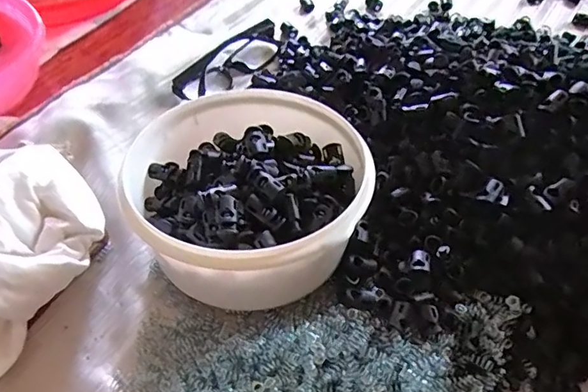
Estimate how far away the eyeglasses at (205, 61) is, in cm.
48.1
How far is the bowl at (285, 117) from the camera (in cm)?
35.4
